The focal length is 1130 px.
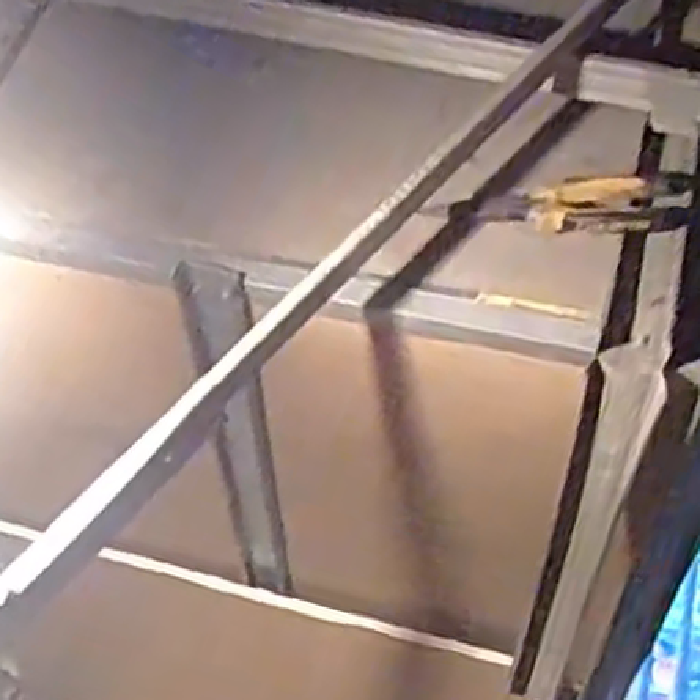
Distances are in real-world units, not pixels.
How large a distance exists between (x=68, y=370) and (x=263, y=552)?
1.125 feet

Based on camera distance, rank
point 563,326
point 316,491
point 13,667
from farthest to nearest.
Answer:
point 13,667, point 316,491, point 563,326

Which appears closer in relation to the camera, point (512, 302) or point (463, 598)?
point (512, 302)

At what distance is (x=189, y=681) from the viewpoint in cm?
160.6

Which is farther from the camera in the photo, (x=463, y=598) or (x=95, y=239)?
(x=463, y=598)

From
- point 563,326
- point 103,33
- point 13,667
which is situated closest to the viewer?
point 563,326

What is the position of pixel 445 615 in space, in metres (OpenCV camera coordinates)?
(0.110, 0.305, 1.283)

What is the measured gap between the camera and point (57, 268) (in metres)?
0.974

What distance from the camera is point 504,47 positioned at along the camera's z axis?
39.75 inches

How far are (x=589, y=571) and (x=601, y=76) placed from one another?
44.9 cm

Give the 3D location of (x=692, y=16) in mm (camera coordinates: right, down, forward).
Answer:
(353, -342, 1197)

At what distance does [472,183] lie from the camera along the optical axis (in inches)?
38.08

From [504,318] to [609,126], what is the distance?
0.728 ft

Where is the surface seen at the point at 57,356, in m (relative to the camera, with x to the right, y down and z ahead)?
(-0.279, 0.007, 1.081)

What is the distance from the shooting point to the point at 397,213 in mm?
856

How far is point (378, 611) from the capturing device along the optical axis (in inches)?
51.79

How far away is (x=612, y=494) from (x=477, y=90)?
0.382 metres

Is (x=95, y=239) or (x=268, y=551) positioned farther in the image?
(x=268, y=551)

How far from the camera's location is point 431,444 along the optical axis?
106.0 cm

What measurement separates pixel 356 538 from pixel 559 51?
21.57 inches

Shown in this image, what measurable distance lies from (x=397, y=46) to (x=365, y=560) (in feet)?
1.810

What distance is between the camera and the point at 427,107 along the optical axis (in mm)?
1063

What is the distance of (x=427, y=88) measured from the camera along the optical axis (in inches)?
41.40
